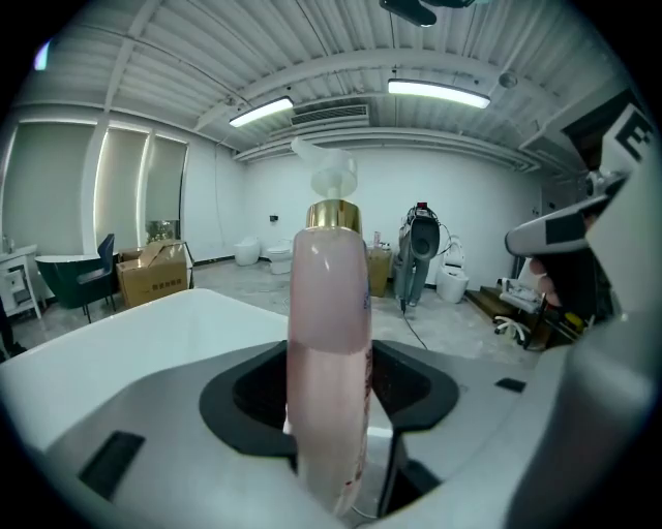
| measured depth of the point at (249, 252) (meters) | 3.4 |
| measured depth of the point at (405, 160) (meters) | 2.4 |
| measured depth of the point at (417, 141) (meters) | 2.1 |
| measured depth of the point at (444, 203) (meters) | 2.3 |
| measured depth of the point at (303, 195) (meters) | 3.2 |
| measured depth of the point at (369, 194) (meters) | 2.8 |
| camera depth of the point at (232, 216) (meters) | 3.6 |
